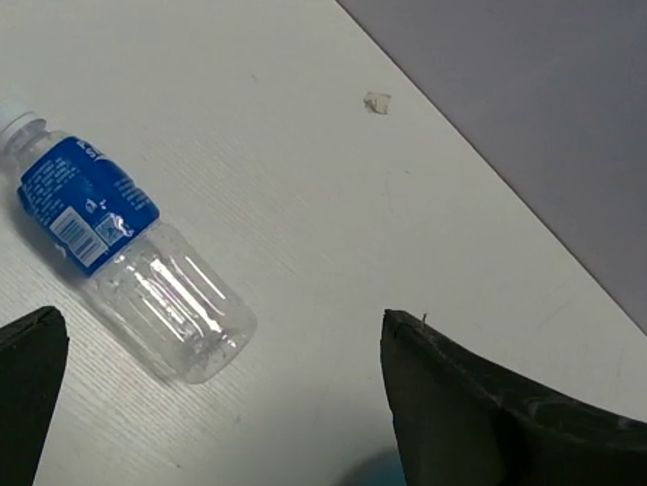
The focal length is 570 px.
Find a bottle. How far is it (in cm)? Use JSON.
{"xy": [167, 303], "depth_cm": 39.6}
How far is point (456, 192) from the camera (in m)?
0.54
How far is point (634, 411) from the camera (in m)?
0.58
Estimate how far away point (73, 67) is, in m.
0.40
